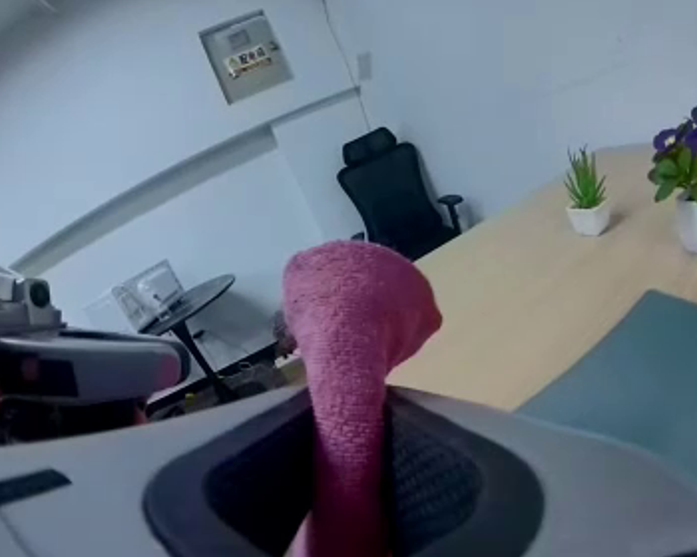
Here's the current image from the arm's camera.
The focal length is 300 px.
Please tell me the depth of the point at (550, 281) as seen from the camera. Measure in metres.
0.35 m
Let me know the depth of the point at (387, 20). Measure in metres.
1.33 m
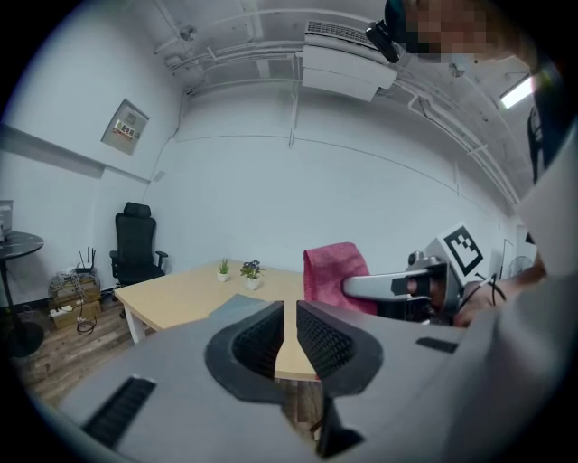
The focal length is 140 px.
Please tell me the depth of the point at (286, 132) as seen from the camera. Measure in metres.
1.39 m
Let me know the depth of the point at (210, 173). Measure in metres.
1.44 m
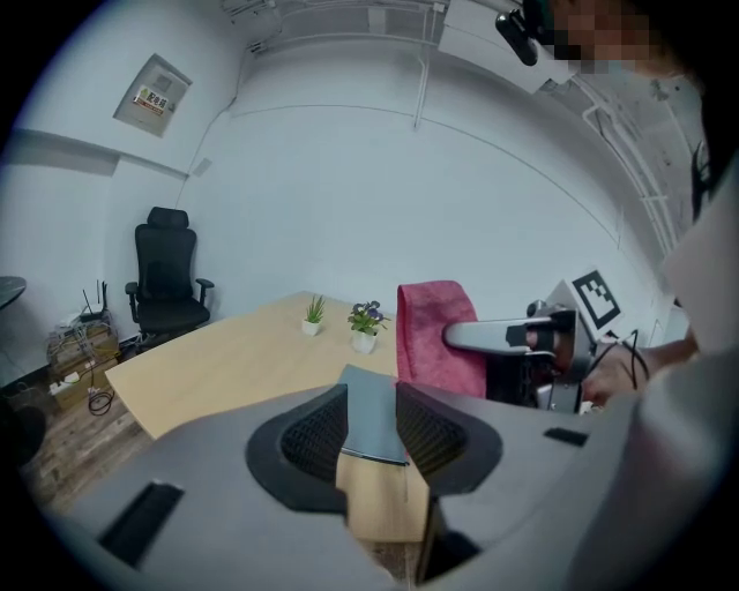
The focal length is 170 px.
Please tell me the depth of the point at (442, 321) as seen from the camera. Measure in metres.
0.17 m
Let me know the depth of the point at (326, 239). Measure in metres.
1.10 m
